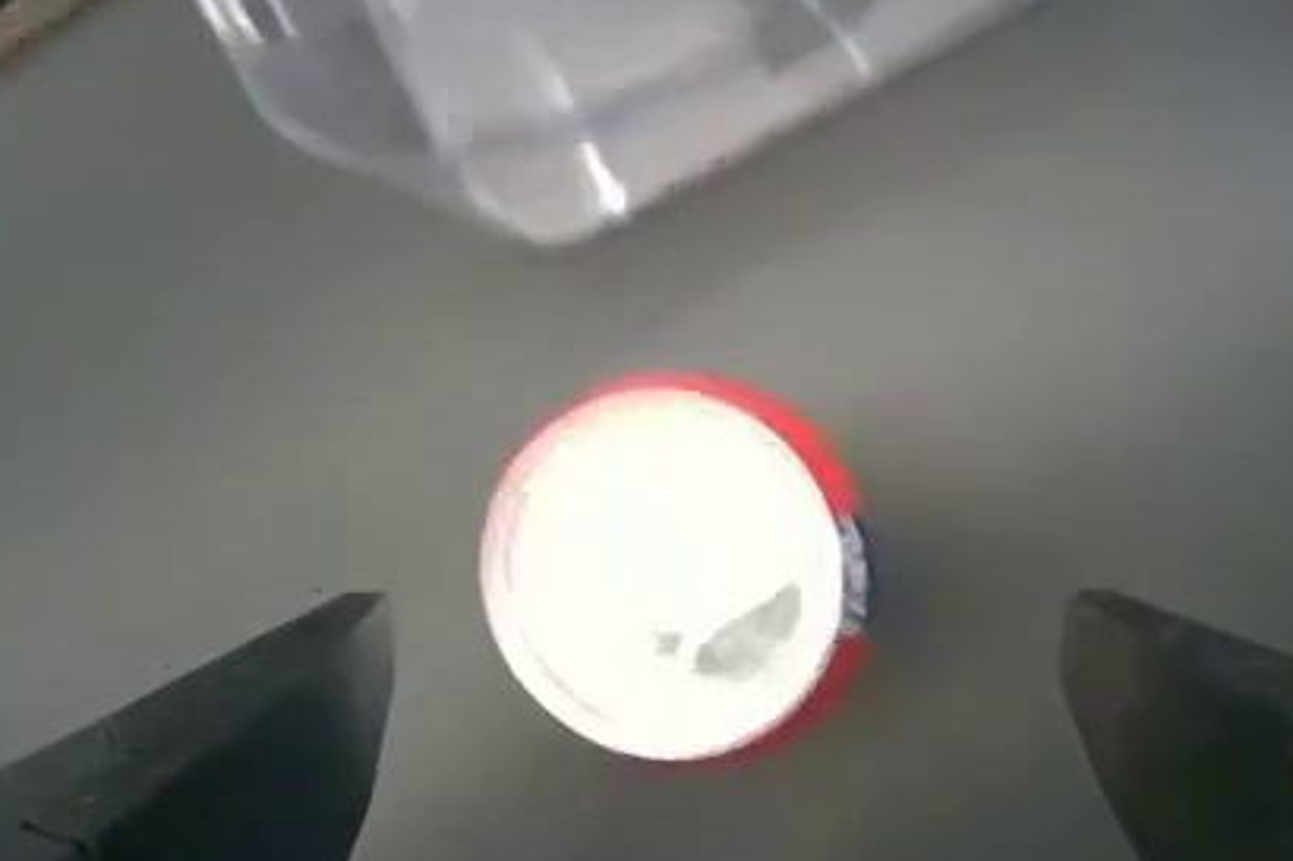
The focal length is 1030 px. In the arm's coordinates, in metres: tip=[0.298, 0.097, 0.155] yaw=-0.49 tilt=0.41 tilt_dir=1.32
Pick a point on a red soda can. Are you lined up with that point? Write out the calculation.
Red soda can: pixel (670, 556)
Spot straight below the gripper: (732, 608)
Gap right in the image ~ -0.010 m
Gap up in the image ~ 0.007 m
Image right, in the arm's axes = (cos(yaw), sin(yaw)) = (cos(-0.49), sin(-0.49)) = (0.882, -0.471)
Image up, in the arm's axes = (-sin(yaw), cos(yaw)) = (0.471, 0.882)
Move = gap right * image right + gap up * image up = -0.010 * (0.882, -0.471) + 0.007 * (0.471, 0.882) = (-0.006, 0.011) m
Goal = tip + move = (0.298, 0.097) + (-0.006, 0.011) = (0.292, 0.108) m
Length of the move = sqrt((-0.006)**2 + 0.011**2) = 0.013 m
Lined up (within 0.02 m)? 0.013 < 0.02, so yes
